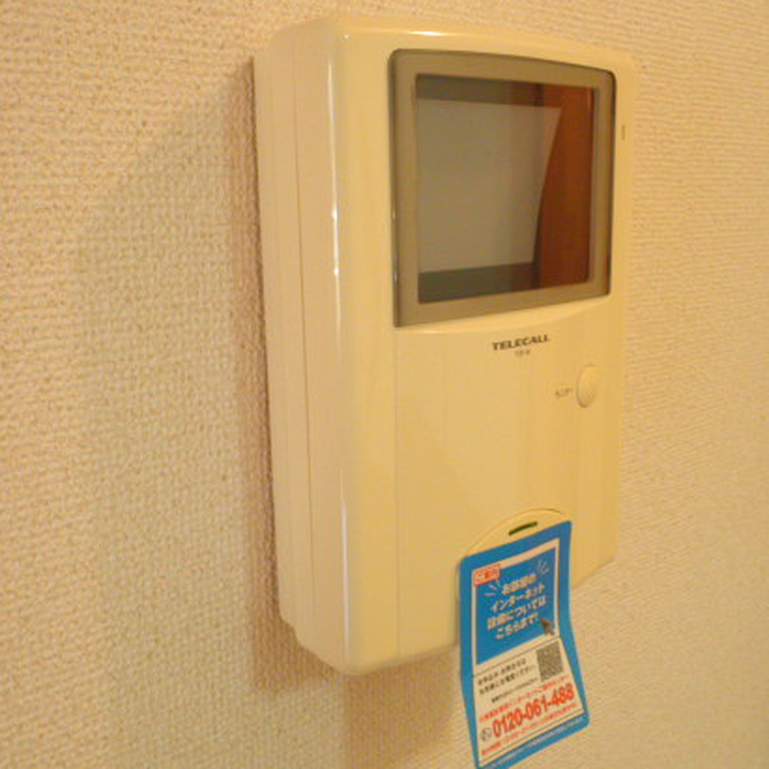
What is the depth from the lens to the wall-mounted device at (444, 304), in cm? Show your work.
Edges: (431, 27), (431, 655)
Actual size across the view ≈ 24.0 cm
Size in the image = 655 - 27 = 628 px
Focal length ≈ 900 px
Distance from the camera = focal length · actual size / size in the image = 900 · 24.0 / 628 = 34.4 cm
